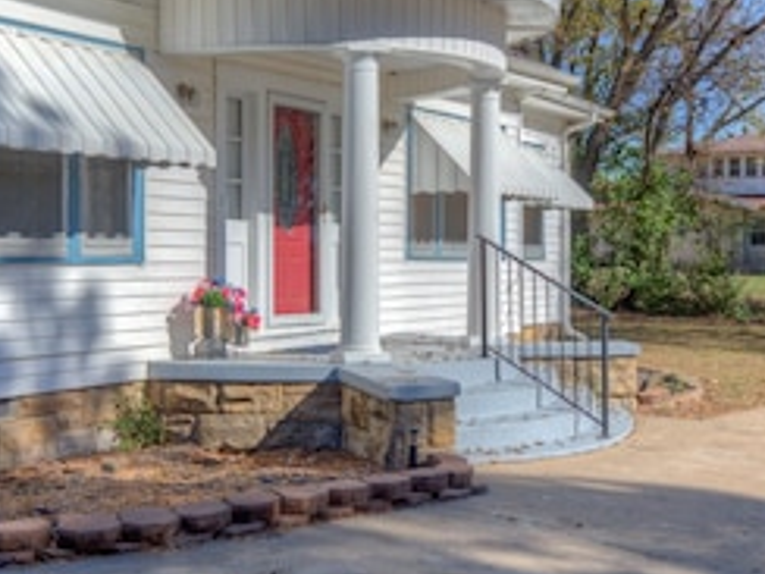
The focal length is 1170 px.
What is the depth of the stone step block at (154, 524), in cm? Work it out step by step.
Edge pixels: (121, 526), (180, 526)
Actual span ≈ 29.3 cm
Span in pixels = 180 - 121 = 59 px
Depth = focal length * actual span / span in pixels = 1170 * 29.3 / 59 = 581.0 cm
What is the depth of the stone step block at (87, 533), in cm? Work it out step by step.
Edge pixels: (54, 533), (121, 533)
Actual span ≈ 32.3 cm
Span in pixels = 121 - 54 = 67 px
Depth = focal length * actual span / span in pixels = 1170 * 32.3 / 67 = 564.0 cm
